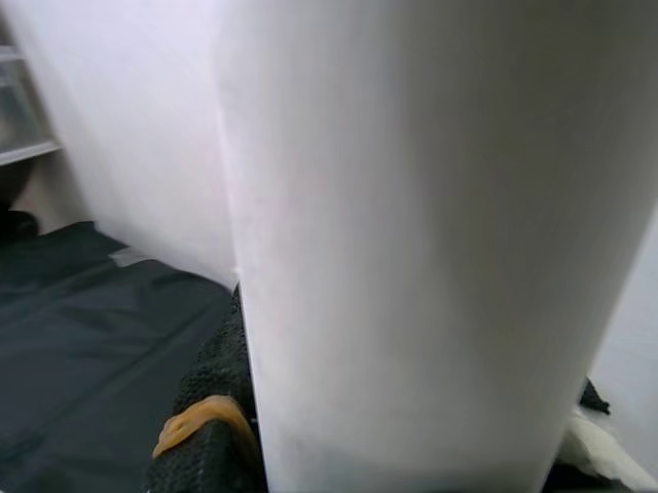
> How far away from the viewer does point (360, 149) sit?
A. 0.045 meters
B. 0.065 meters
A
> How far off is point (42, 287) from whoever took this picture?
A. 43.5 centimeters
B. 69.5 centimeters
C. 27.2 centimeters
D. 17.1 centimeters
A
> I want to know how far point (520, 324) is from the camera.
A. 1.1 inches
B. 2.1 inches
B
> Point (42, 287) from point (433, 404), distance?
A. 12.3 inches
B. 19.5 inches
B
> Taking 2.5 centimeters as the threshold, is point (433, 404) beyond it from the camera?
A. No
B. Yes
B
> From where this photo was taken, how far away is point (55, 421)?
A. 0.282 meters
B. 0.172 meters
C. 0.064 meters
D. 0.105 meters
A
